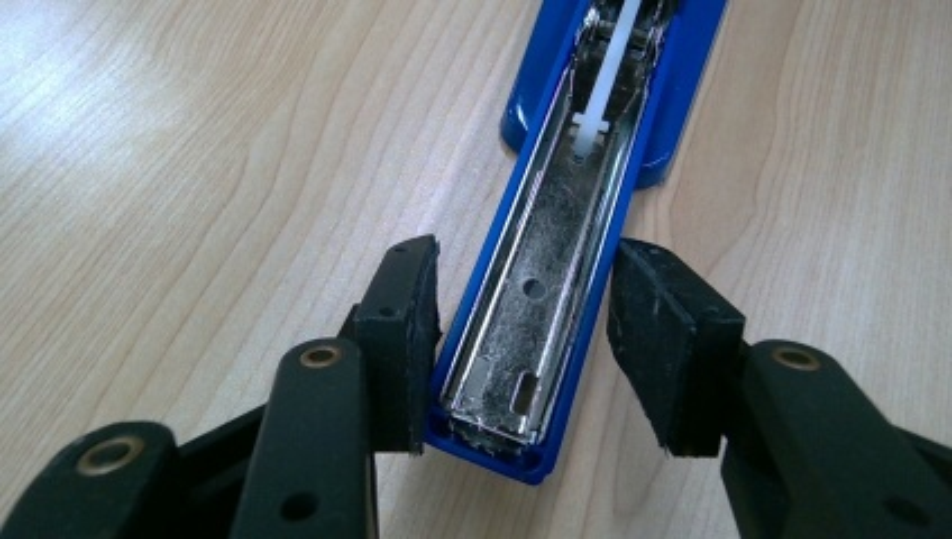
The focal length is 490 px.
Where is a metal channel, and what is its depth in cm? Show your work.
Location: (513, 351)
Edges: (512, 207), (604, 236)
Span in the image = sqrt((604 - 512)**2 + (236 - 207)**2) = 96 px
True span ~ 2.0 cm
Depth = focal length * true span / span in the image = 490 * 2.0 / 96 = 10.2 cm
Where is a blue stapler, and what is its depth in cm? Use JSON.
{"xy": [616, 52], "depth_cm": 12.0}
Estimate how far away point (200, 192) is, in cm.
13.9
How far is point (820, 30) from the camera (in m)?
0.159
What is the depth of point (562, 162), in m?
0.108
